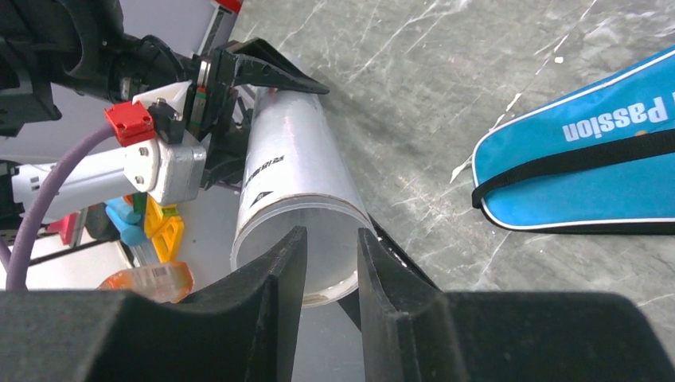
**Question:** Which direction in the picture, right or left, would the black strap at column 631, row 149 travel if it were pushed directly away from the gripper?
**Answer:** right

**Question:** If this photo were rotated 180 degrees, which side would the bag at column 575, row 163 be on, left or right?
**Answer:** left

